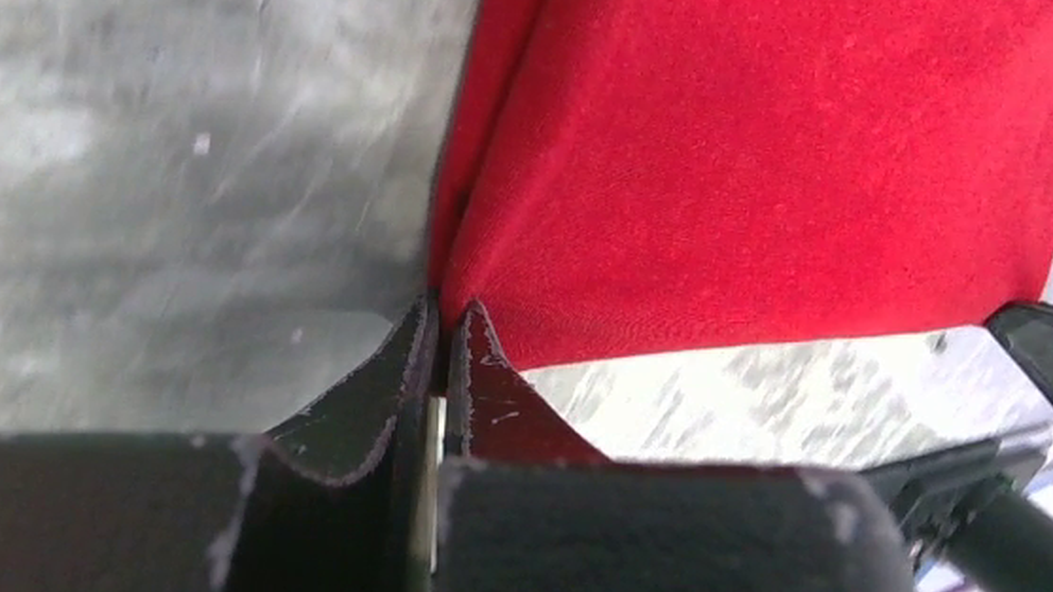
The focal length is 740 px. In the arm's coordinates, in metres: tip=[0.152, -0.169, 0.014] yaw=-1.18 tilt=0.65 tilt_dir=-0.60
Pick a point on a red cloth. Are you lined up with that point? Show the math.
Red cloth: at (776, 106)
Spot straight below the gripper: (437, 298)
Gap right in the picture ≈ 0.090 m
Gap up in the picture ≈ 0.026 m
Picture right, in the arm's axes = (cos(yaw), sin(yaw)) = (cos(-1.18), sin(-1.18)) = (0.381, -0.925)
Picture up, in the arm's axes = (-sin(yaw), cos(yaw)) = (0.925, 0.381)
Move = gap right × picture right + gap up × picture up = 0.090 × (0.381, -0.925) + 0.026 × (0.925, 0.381) = (0.058, -0.073) m
Goal = tip + move = (0.152, -0.169) + (0.058, -0.073) = (0.210, -0.242) m
Length of the move = √(0.058² + (-0.073)²) = 0.093 m
Lined up (within 0.02 m)? 0.093 ≥ 0.02, so no
